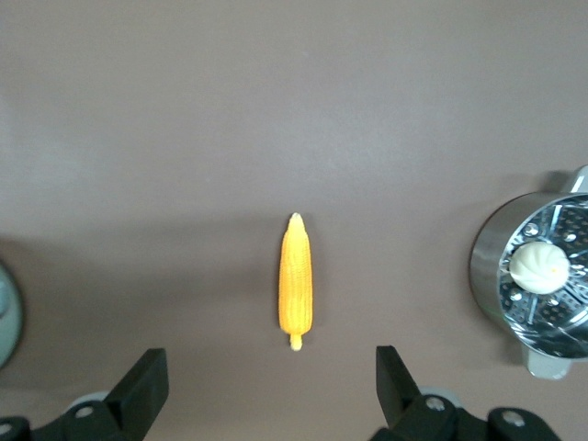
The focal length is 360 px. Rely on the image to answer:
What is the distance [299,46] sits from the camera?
50.6cm

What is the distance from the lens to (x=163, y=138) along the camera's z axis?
52.0cm

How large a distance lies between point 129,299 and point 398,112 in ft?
1.635

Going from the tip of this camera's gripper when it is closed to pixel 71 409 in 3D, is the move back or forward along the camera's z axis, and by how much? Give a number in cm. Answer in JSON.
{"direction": "back", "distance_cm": 6.0}

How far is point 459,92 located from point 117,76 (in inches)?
19.61

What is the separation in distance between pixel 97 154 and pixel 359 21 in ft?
1.401

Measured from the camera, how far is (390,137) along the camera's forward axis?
1.718ft

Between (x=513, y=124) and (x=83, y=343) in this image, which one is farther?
(x=83, y=343)

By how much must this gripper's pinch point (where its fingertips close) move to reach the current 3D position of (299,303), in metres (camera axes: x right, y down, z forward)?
(0.016, 0.060, 0.358)

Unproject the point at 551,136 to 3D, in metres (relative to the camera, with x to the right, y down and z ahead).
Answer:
(0.381, -0.128, 0.526)

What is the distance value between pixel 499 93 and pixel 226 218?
44.3 centimetres

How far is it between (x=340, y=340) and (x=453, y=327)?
0.181m

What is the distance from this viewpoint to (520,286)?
54.3 cm

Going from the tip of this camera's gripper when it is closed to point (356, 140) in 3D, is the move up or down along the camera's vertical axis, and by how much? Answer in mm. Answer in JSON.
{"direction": "up", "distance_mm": 180}

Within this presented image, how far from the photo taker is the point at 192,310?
0.554m

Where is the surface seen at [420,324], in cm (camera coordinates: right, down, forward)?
(19.7, 16.3, 56.2)

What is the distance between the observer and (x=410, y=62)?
0.510 m

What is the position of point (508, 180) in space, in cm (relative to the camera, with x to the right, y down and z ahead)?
(32.1, -6.3, 53.4)

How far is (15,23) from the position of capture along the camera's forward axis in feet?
1.634

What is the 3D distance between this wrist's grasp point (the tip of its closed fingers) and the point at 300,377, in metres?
0.449

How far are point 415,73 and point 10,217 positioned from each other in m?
0.640

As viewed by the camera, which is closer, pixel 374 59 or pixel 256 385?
pixel 374 59

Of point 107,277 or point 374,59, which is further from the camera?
point 107,277

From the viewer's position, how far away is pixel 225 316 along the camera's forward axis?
0.556 meters

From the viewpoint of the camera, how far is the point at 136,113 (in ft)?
1.690
